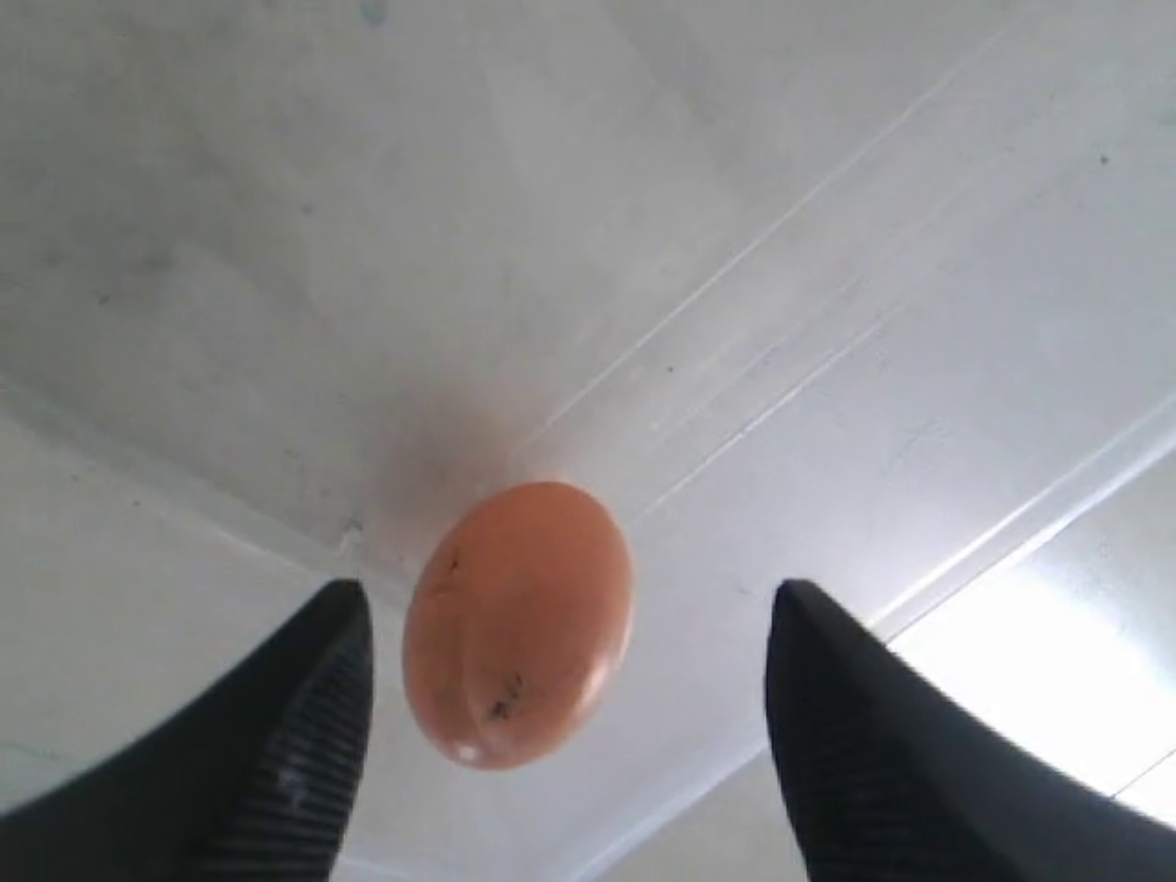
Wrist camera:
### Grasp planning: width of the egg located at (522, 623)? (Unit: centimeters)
4.0 centimeters.

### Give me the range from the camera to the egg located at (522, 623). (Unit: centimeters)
16.0 centimeters.

